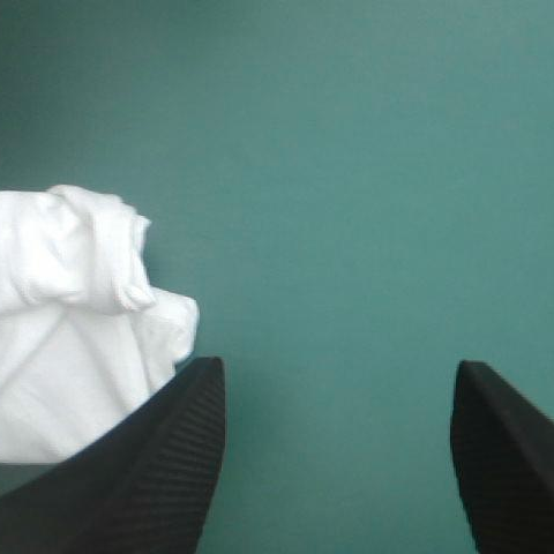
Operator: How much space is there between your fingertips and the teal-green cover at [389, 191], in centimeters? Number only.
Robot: 23.9
